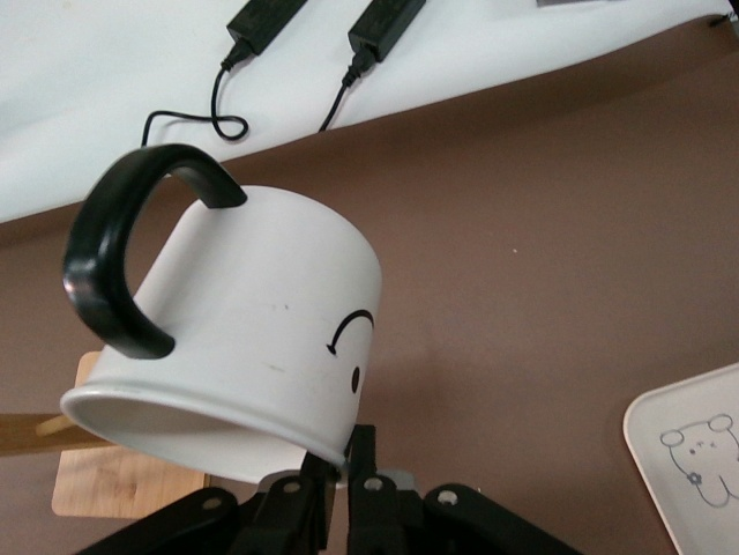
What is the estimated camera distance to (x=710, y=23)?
0.477 m

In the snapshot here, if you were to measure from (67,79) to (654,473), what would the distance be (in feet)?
2.767

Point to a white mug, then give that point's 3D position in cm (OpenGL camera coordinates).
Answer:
(248, 335), at (-3.3, -1.4, -11.9)

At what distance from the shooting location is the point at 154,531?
0.325 feet

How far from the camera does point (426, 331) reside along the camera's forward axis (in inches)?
17.11

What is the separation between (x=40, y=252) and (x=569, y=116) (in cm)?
63.5

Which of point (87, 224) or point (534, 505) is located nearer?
point (87, 224)

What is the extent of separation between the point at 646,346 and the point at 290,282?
0.381 meters

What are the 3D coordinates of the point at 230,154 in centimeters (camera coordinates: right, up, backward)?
(-17.5, 15.7, -54.5)

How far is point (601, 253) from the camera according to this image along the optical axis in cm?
42.7

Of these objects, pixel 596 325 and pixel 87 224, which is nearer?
pixel 87 224

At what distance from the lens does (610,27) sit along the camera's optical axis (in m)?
0.505

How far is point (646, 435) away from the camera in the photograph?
0.374 metres

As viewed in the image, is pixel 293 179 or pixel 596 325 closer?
pixel 596 325

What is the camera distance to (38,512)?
44.6cm

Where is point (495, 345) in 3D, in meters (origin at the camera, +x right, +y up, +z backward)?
(0.115, -0.059, -0.420)

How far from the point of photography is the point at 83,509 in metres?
0.435

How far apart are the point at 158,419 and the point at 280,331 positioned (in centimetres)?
7.3
